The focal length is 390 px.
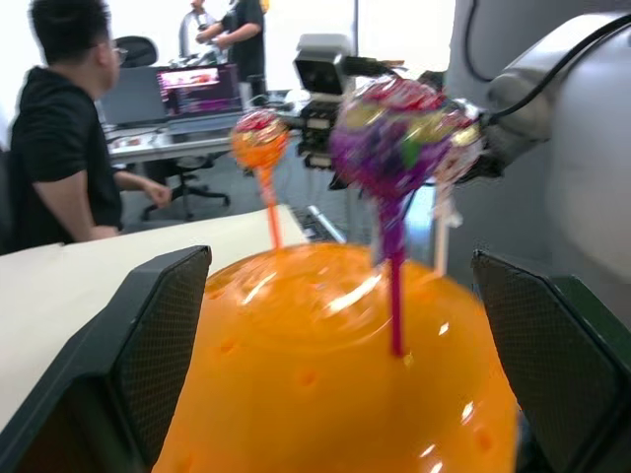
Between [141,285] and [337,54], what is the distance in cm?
31.3

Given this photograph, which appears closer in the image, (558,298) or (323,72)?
(558,298)

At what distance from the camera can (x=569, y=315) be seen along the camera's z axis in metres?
0.066

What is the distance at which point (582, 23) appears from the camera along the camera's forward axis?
0.992 feet

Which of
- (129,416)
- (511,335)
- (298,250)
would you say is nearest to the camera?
(129,416)

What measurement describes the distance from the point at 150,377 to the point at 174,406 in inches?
0.56

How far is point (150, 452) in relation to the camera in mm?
67

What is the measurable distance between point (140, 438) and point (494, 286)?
0.082 metres

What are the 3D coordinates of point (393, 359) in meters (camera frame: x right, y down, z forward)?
(0.025, 0.038, 0.118)

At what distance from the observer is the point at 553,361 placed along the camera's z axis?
6.9 cm

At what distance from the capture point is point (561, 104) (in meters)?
0.305

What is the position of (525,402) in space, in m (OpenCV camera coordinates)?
(0.044, 0.035, 0.079)

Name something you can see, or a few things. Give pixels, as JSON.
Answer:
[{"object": "person", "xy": [60, 147]}, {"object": "purple-stick lollipop", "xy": [394, 137]}]

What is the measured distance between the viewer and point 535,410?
7.4 cm

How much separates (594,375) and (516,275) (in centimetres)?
2.6

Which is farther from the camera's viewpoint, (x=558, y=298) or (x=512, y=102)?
(x=512, y=102)

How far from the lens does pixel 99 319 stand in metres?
0.064

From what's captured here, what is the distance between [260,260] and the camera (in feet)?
0.597
